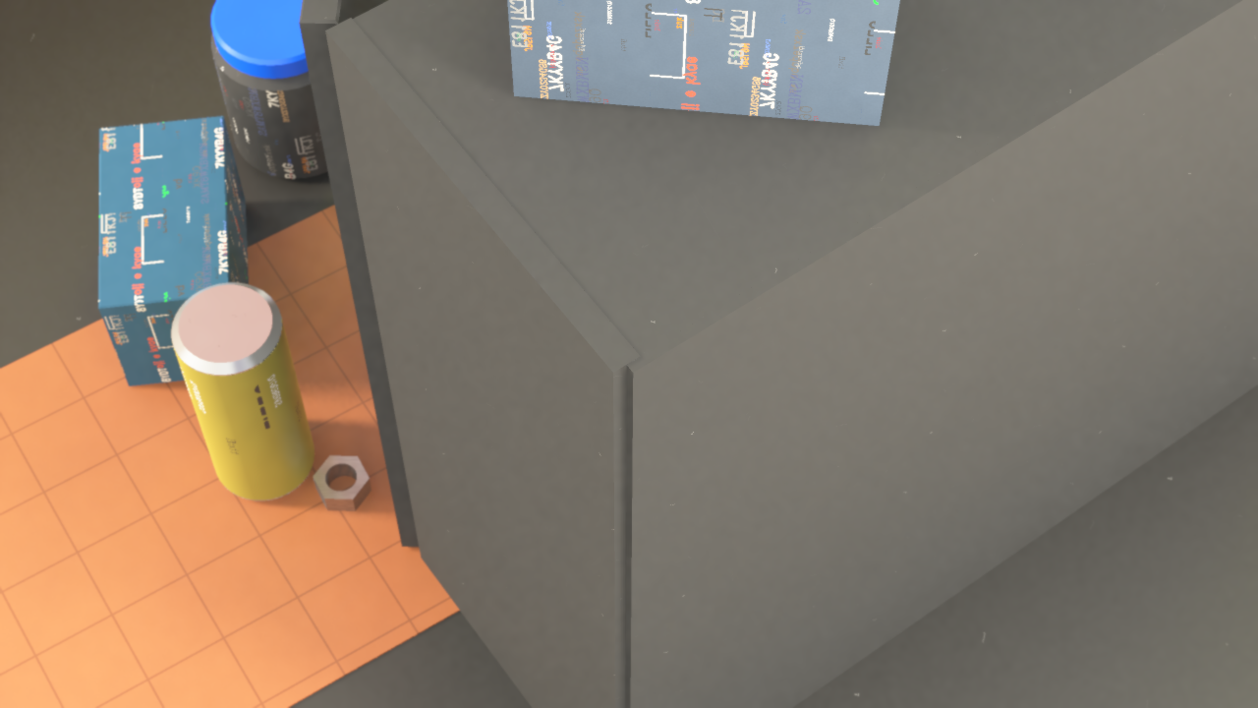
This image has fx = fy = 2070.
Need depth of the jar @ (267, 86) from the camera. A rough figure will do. Around 1.14m
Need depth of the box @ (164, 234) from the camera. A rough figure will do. Around 1.09m
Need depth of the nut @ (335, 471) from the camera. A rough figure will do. Around 1.10m
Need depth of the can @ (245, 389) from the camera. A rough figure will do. Around 1.00m
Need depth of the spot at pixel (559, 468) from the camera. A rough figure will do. Around 0.77m
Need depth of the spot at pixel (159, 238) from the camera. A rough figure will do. Around 1.09m
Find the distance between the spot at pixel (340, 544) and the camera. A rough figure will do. Around 1.08m
